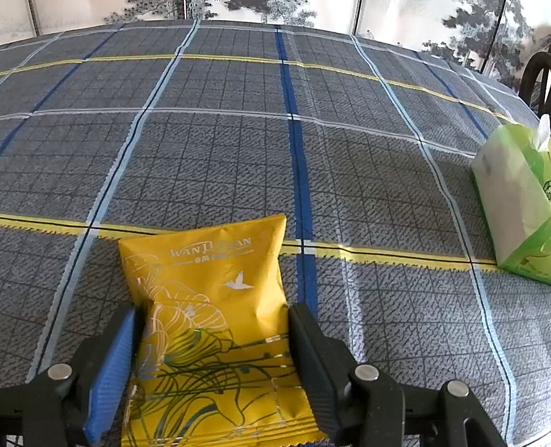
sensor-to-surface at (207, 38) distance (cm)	32
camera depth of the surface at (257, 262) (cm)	12
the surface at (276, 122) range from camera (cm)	22
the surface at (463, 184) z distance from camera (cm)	21
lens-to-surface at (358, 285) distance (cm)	14
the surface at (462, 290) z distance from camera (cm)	15
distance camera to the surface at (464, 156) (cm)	24
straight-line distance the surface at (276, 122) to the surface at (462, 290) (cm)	16
